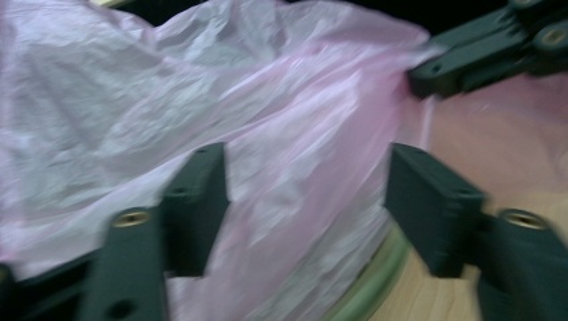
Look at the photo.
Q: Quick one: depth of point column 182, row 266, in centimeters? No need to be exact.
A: 8cm
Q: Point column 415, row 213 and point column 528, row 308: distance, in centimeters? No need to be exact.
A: 4cm
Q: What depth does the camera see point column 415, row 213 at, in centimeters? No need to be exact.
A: 8cm
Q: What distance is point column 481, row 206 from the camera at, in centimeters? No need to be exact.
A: 7cm
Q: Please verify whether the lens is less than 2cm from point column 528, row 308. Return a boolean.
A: false
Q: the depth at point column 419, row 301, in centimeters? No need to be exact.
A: 27cm
